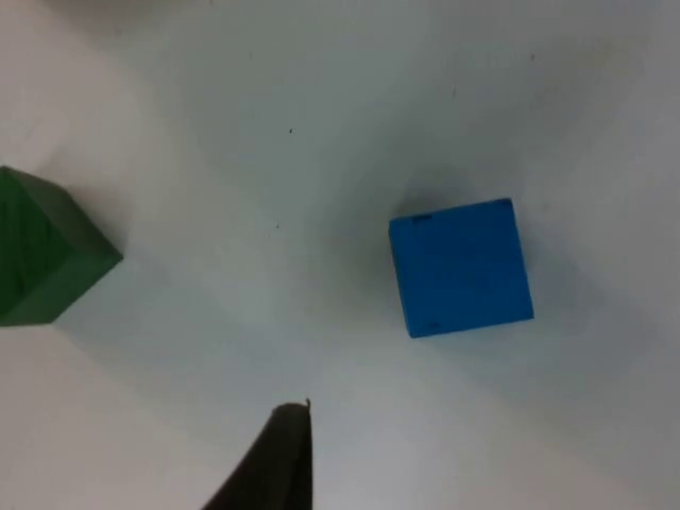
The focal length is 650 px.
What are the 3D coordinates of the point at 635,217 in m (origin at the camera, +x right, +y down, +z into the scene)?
(0.139, -0.026, 0.305)

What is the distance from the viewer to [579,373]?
0.304 meters

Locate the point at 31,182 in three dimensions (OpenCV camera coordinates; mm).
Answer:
(-134, -40, 285)

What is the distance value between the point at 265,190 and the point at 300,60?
0.066m

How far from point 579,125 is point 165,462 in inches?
10.01

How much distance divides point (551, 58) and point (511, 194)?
0.220ft

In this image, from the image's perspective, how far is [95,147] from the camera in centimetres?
32.2

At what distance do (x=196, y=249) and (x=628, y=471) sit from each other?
22.8 cm

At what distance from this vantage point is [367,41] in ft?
1.034

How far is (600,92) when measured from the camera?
308 millimetres

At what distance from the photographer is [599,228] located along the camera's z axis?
30.6 cm

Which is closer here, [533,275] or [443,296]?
[443,296]

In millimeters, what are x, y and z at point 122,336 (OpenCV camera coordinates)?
(-105, 31, 317)

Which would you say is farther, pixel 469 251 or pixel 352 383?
pixel 352 383

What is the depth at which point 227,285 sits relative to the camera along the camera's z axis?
1.034 ft

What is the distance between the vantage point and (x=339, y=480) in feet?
1.011

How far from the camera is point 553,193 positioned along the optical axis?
0.308 meters

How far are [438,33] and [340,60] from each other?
4.8 centimetres

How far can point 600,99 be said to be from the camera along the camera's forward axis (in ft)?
1.010

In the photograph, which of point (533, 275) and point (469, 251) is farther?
point (533, 275)

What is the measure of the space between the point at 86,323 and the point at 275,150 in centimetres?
12.5
